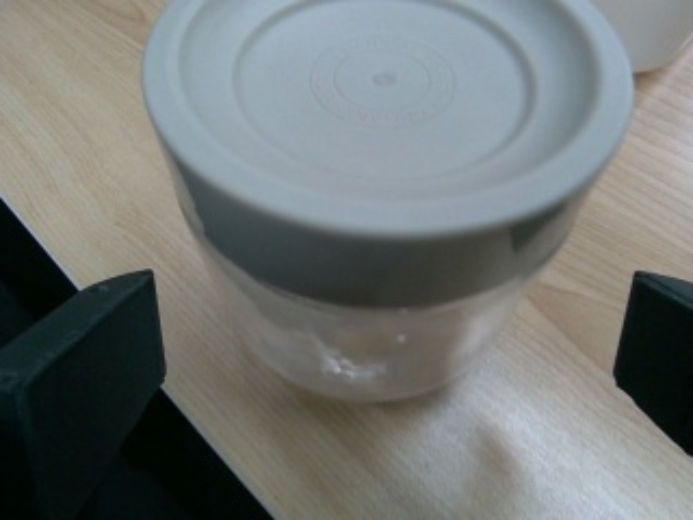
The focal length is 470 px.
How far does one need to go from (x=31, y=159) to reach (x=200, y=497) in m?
0.142

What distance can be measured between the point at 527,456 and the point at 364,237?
0.323 ft

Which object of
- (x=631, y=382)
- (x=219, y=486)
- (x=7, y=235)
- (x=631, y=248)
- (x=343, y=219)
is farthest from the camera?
(x=7, y=235)

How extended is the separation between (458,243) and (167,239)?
12.6 cm

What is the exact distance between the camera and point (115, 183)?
0.173 m

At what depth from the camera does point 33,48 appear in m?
0.215

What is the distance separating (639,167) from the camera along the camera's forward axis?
18.1 cm

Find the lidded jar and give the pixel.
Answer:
(380, 196)

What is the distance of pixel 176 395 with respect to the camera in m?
0.132

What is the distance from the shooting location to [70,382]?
0.202 ft

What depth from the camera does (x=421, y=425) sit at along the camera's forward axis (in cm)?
12.9

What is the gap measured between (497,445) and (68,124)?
0.196 m

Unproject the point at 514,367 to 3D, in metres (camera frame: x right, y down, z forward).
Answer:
(0.049, 0.031, 0.138)

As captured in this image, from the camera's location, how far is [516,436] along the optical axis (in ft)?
0.419

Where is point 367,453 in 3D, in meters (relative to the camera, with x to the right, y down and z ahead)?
(0.005, 0.051, 0.125)

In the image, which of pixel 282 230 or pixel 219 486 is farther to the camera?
pixel 219 486

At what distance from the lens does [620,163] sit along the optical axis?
0.182 metres

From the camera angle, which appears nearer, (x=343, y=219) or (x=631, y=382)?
(x=343, y=219)
